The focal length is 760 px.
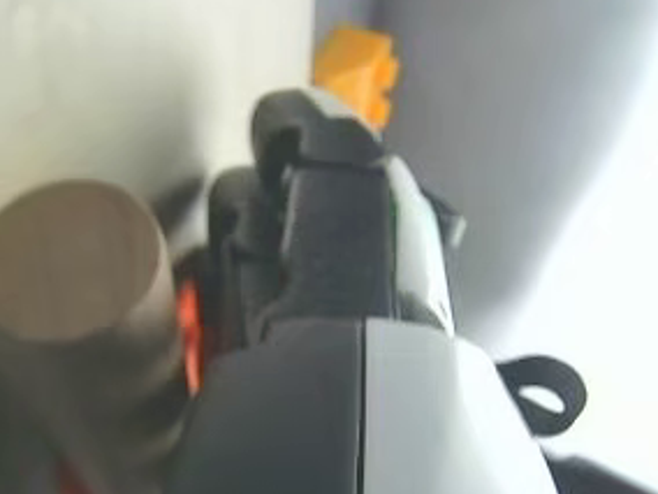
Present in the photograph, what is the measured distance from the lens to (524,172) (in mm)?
354

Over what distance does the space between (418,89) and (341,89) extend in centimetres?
9.1

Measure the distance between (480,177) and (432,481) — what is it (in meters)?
0.311

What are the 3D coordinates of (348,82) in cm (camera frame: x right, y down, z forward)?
(0.5, -5.2, 26.1)

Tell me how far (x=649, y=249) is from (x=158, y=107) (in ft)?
0.947

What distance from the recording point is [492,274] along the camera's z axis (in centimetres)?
40.5

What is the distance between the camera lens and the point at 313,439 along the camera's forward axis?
67 millimetres

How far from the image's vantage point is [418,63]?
1.101ft

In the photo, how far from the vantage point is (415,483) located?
64 mm

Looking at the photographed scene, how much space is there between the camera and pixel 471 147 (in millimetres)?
356

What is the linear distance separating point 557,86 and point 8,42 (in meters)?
0.253

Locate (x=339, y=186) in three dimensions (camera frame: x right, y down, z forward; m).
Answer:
(0.001, -0.008, 0.111)

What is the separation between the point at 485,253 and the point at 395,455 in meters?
0.340

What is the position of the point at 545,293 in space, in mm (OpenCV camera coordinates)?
(111, 25, 408)

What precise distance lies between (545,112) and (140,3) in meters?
0.227

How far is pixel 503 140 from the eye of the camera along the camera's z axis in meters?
0.346

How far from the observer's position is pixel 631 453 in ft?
1.605

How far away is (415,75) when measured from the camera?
340 mm
